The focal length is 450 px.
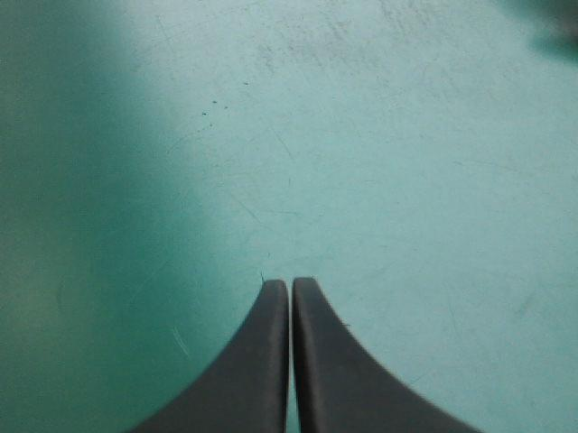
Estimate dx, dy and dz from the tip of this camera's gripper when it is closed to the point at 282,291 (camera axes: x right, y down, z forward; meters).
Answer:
(-0.002, -0.008, -0.013)

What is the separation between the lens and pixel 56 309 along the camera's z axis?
25.3 cm

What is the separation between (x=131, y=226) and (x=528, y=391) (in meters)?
0.24

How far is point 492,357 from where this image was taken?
9.16 inches

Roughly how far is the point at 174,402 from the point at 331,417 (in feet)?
0.08

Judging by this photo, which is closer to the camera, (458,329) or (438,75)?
(458,329)

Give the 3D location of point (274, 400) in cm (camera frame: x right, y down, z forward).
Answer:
(-0.2, 3.0, 6.6)

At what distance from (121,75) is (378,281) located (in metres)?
0.25

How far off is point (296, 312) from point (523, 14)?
1.286 feet

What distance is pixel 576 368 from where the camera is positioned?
229 millimetres

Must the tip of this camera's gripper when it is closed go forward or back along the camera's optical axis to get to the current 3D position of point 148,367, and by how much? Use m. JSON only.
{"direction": "forward", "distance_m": 0.114}

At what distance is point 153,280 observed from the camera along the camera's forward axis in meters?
0.26

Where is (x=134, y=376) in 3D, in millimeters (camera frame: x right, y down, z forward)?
(-78, 94, 232)

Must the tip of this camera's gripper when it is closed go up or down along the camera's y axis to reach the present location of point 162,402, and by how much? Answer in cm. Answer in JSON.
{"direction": "down", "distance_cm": 7.3}

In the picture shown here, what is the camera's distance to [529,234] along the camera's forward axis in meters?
0.27

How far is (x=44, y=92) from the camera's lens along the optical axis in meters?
0.35

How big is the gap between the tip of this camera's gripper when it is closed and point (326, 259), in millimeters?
147

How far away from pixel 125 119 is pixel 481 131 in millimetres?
256

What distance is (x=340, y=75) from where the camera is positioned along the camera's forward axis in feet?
1.15

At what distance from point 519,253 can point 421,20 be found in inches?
8.70

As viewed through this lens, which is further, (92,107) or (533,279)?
(92,107)

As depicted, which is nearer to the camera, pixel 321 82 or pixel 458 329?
pixel 458 329

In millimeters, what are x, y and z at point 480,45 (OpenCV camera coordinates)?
(158, -121, 365)

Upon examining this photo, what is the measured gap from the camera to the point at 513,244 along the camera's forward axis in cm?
26.8

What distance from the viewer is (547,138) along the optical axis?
12.22 inches
